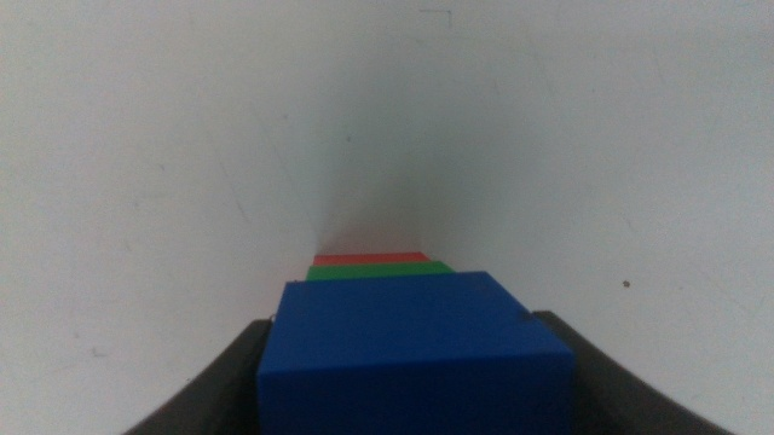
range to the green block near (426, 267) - 24.3 centimetres
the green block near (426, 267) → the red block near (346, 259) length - 3.7 centimetres
